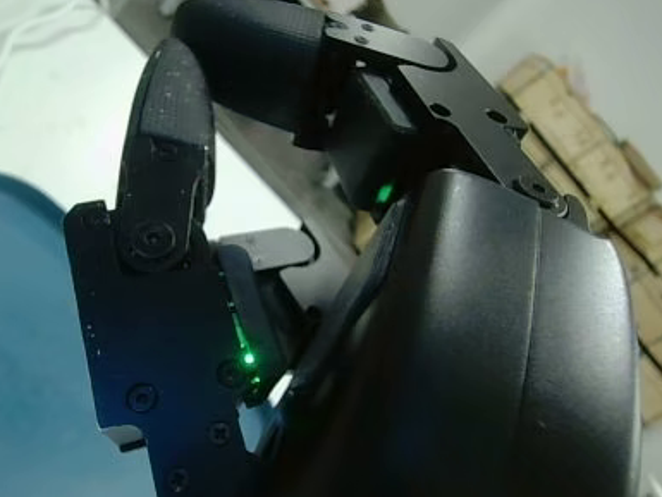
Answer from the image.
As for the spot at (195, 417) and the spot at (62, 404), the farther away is the spot at (62, 404).
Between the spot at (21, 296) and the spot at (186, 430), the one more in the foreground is the spot at (186, 430).
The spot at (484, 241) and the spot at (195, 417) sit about 4.5 cm from each other.
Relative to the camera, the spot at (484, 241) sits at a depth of 7.0 cm.
